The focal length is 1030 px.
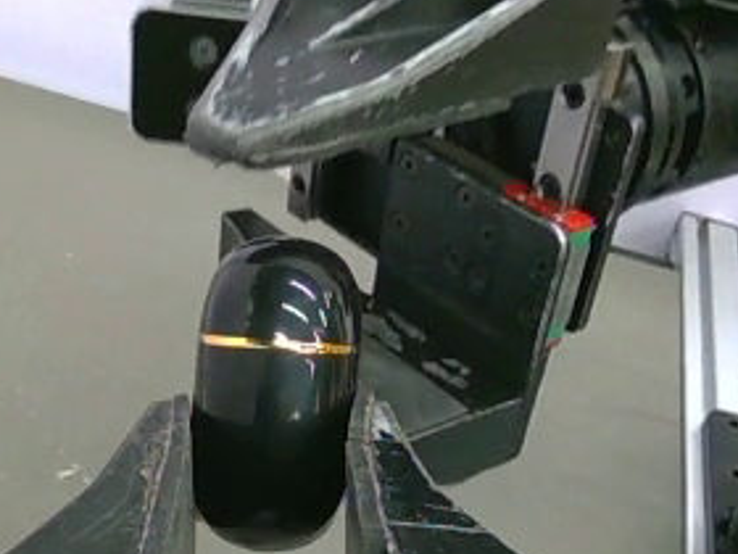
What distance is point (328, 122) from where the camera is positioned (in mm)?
150

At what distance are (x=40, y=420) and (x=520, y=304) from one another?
0.377 metres

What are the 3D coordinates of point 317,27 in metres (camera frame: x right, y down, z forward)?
(-0.009, -0.043, 0.178)

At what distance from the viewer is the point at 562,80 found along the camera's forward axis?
0.182m

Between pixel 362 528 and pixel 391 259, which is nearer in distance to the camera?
pixel 362 528

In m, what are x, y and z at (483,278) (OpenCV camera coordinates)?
(0.024, 0.000, 0.222)

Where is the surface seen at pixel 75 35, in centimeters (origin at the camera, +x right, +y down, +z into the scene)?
(-23.3, -19.1, 80.0)

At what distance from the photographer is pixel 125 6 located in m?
0.777

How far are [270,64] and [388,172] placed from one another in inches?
3.92

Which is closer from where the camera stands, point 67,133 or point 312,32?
point 312,32

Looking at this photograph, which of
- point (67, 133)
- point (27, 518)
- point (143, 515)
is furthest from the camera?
point (67, 133)

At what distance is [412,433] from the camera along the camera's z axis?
20.2 centimetres

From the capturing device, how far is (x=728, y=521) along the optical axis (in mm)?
548

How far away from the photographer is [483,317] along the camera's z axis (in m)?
0.224

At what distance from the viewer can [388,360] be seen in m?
0.224

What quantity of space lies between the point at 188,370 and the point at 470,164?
379 millimetres

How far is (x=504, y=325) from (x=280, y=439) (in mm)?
94

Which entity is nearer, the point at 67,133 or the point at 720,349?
the point at 720,349

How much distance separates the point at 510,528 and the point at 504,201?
0.356 meters

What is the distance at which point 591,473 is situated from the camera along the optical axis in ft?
1.900

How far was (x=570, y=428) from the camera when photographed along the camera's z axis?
1.981 ft

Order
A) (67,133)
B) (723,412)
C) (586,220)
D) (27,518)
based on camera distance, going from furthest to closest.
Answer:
(67,133) > (723,412) > (27,518) > (586,220)

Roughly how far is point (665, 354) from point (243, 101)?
1.864 ft
